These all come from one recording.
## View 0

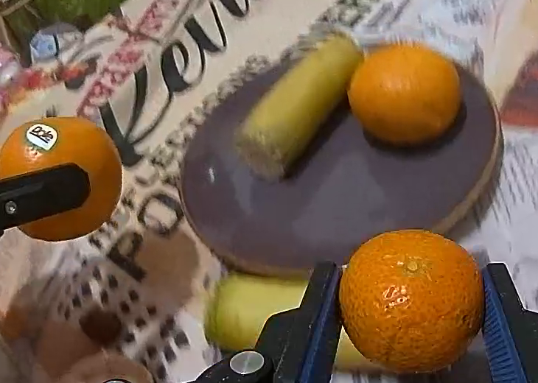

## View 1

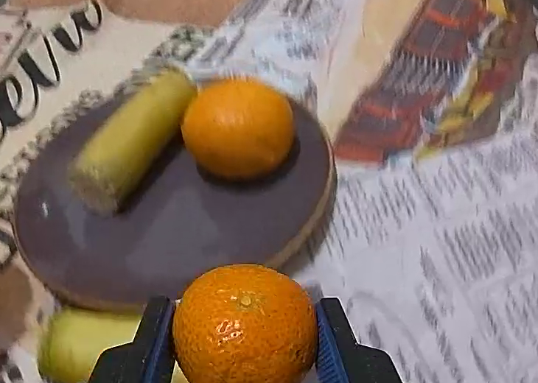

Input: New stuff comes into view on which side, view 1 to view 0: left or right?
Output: left
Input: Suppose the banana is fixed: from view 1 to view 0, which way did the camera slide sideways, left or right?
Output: left
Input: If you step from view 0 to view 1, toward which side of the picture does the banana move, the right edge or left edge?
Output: left edge
